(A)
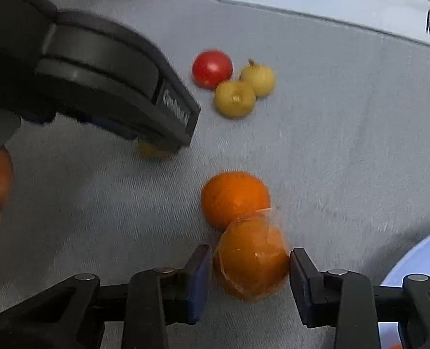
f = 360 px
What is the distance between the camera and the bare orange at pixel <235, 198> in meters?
0.189 m

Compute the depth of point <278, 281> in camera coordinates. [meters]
0.130 m

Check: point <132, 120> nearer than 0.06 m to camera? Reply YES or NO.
NO

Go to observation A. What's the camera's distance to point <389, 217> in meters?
0.205 m

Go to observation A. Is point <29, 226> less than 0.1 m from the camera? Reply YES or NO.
NO

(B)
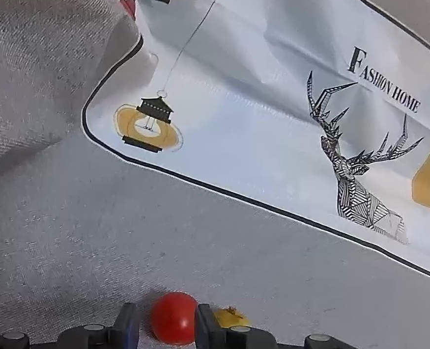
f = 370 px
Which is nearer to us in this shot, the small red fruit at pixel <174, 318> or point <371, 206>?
the small red fruit at pixel <174, 318>

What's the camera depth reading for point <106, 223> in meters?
0.238 m

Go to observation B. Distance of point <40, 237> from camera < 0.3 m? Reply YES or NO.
YES

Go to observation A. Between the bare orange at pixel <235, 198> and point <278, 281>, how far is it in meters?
0.066 m

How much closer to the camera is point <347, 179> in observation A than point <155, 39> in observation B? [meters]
0.127 m

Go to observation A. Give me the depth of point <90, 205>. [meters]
0.226 m

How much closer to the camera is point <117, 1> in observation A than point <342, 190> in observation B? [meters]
0.089 m

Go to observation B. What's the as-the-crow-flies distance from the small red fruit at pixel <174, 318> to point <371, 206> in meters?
0.305 m

